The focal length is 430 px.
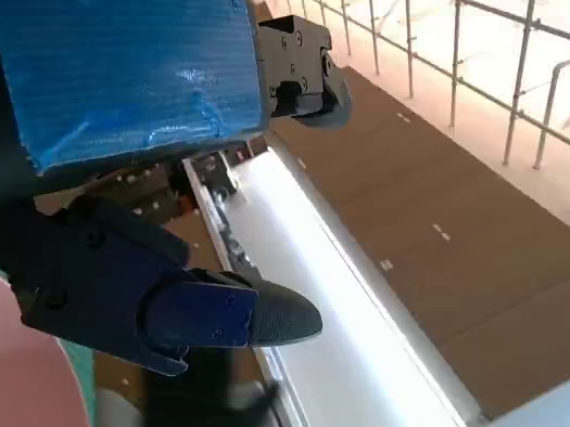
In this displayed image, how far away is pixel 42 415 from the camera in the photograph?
1.071ft

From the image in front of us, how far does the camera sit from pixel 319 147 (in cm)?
288.1

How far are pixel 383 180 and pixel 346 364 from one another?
1.072 m

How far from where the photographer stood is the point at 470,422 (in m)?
1.723

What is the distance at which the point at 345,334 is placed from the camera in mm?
2278

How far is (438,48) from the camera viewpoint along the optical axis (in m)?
3.510

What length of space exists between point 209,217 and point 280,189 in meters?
0.680

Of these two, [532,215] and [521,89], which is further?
[521,89]

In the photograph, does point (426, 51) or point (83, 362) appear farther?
point (426, 51)

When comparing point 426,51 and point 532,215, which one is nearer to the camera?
point 532,215

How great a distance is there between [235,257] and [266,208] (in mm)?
525

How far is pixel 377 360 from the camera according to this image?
2146 mm

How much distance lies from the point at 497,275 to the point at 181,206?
1940 millimetres

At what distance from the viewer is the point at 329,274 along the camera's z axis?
8.382 feet

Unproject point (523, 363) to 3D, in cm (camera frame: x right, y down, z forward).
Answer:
(95.6, 60.2, 173.6)

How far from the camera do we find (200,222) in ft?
8.681

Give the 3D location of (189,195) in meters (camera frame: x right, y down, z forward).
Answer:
(-0.672, -0.126, 2.970)

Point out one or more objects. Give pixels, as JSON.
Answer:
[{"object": "blue tape", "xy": [118, 50]}]
